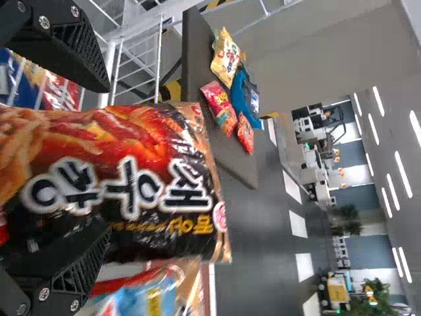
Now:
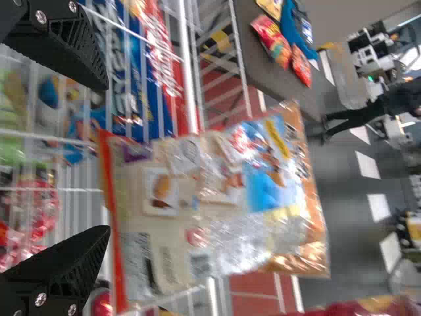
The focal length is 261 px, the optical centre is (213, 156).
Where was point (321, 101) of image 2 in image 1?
[263, 159]
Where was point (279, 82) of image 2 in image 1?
[221, 148]
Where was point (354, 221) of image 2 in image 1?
[282, 281]
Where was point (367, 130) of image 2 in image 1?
[300, 191]
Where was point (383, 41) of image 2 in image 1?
[319, 115]
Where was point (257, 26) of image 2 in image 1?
[207, 92]
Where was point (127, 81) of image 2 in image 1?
hidden
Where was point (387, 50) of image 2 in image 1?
[321, 123]
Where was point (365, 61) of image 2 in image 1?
[304, 129]
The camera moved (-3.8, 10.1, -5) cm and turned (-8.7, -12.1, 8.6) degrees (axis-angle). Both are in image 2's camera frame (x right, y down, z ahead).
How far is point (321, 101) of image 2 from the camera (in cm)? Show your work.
Same point in image 1: (263, 159)
Lens distortion: small
With the camera's turn undone = (263, 159) rotated by (8.7, 12.1, -8.6) degrees = (321, 105)
Shift in y = 105 − 101 = 4 px, too small to triangulate
Depth ≈ 454.9 cm
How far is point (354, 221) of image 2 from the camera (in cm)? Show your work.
Same point in image 1: (282, 281)
Lens distortion: small
With the camera's turn undone = (282, 281) rotated by (8.7, 12.1, -8.6) degrees = (355, 228)
Shift in y = 228 − 221 = 7 px, too small to triangulate
Depth ≈ 407.3 cm
